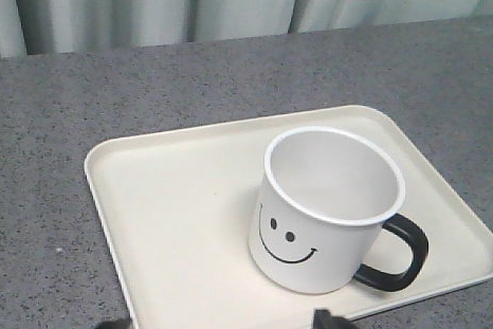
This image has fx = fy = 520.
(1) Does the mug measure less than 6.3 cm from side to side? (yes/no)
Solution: no
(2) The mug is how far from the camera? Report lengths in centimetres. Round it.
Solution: 39 cm
